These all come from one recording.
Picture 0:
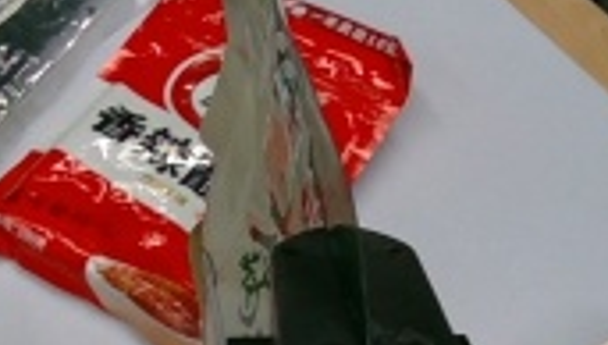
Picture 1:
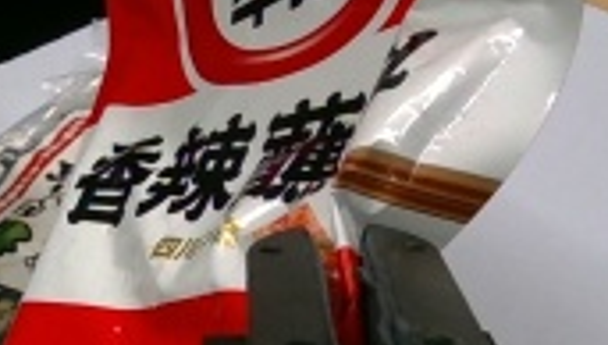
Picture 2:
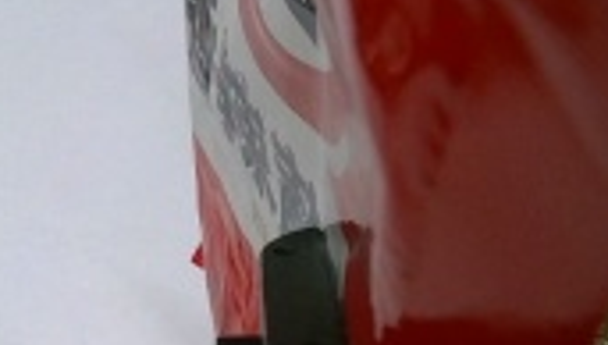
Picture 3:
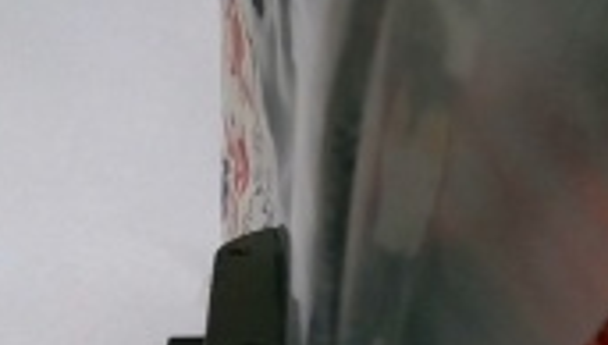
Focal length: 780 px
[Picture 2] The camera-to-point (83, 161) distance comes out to 40.2 centimeters.
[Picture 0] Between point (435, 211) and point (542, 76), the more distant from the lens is point (542, 76).
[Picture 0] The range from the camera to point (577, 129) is 45.9 centimeters.
